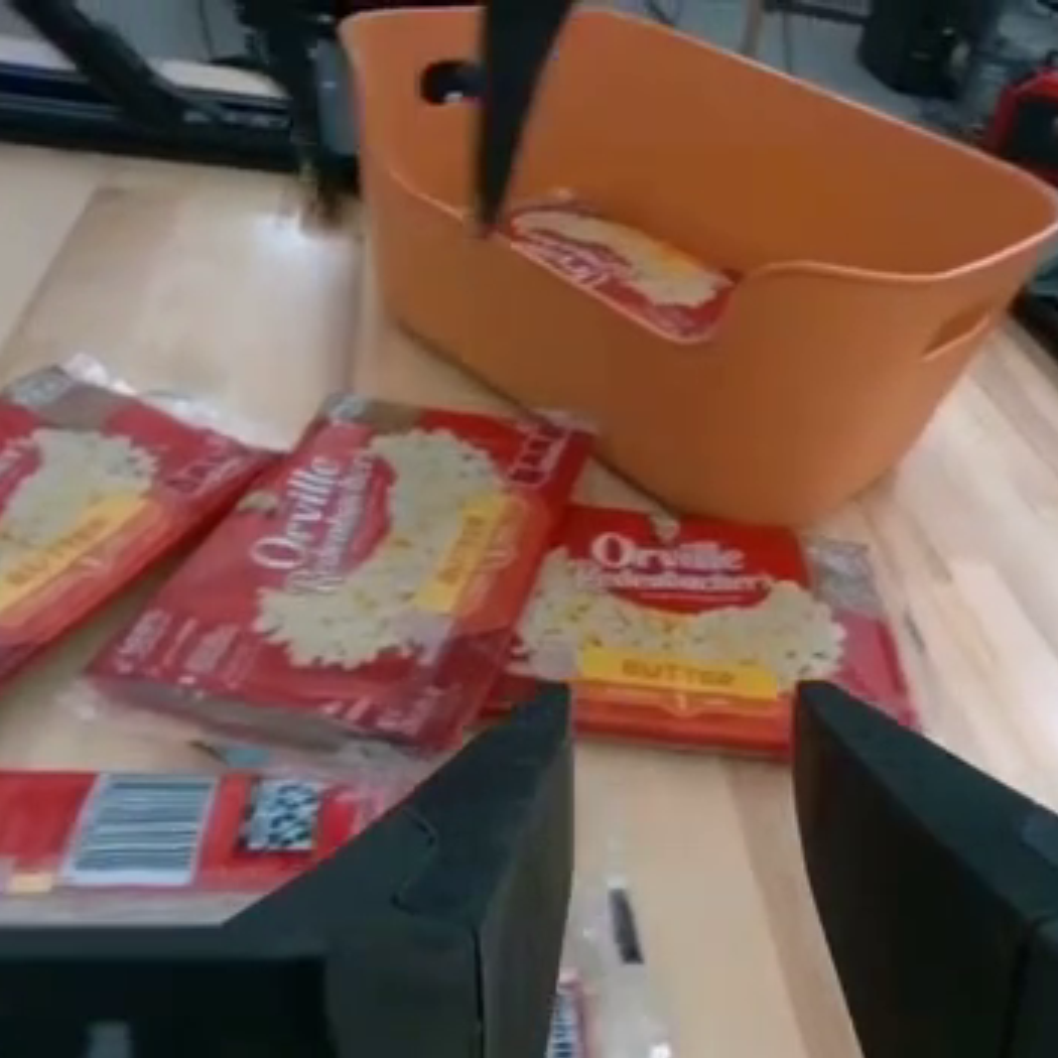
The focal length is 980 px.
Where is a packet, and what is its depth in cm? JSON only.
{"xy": [690, 609], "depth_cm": 32.1}
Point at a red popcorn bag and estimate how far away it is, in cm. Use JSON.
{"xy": [321, 636], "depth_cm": 27.8}
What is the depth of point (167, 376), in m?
0.39
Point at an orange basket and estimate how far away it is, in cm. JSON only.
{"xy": [872, 228], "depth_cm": 45.8}
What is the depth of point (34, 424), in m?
0.33
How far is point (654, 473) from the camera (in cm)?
37.9
